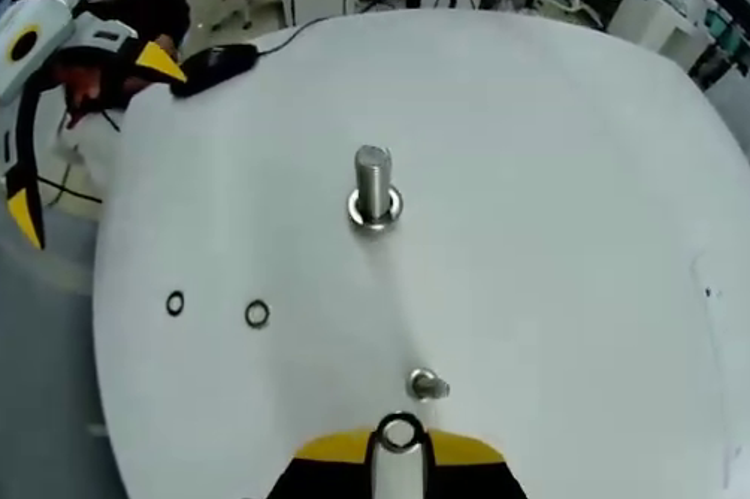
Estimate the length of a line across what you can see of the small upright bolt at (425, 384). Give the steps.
Real size ~ 2.5 cm
Opposite edges: (408, 384), (448, 384)
Size in pixels = 448 - 408 = 40 px
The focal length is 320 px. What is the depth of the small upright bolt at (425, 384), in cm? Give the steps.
Distance from the camera = focal length * real size / size in pixels = 320 * 2.5 / 40 = 20.0 cm
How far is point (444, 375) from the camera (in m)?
0.19
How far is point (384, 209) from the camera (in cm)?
19.6
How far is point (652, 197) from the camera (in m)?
0.24
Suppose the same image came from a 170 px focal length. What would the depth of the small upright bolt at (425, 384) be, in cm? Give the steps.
Distance from the camera = focal length * real size / size in pixels = 170 * 2.5 / 40 = 10.6 cm
